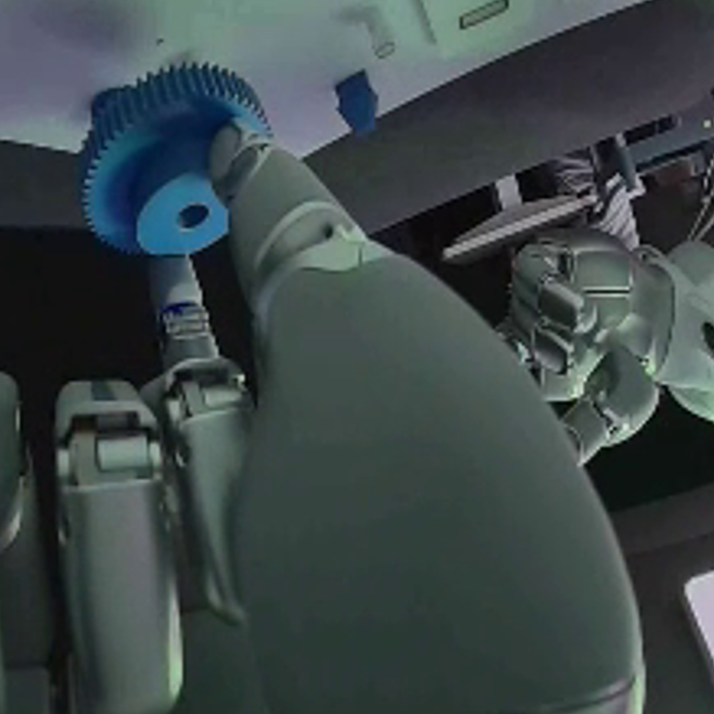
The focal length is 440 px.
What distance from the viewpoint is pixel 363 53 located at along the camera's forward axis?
197mm

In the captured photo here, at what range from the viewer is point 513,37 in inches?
8.45

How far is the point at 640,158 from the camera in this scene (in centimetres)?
110.5

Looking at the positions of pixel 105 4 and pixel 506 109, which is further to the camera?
pixel 506 109

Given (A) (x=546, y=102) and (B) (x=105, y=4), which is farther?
(A) (x=546, y=102)

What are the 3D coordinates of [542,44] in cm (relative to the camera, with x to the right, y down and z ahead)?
(12.6, -16.0, 24.7)

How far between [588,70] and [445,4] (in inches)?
8.38

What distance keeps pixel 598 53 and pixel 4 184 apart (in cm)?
39.4

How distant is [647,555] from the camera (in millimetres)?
2282

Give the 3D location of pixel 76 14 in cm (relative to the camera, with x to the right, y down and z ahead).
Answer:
(-8.5, -8.7, 10.2)

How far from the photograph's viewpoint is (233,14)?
0.450 feet

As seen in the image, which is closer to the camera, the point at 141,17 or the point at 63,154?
the point at 141,17

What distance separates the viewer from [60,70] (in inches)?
4.71

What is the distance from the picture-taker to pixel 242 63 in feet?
0.553

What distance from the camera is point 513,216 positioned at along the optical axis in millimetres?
1520

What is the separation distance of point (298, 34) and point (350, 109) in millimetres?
53

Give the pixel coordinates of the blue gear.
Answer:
(164,171)

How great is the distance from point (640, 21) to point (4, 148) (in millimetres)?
389
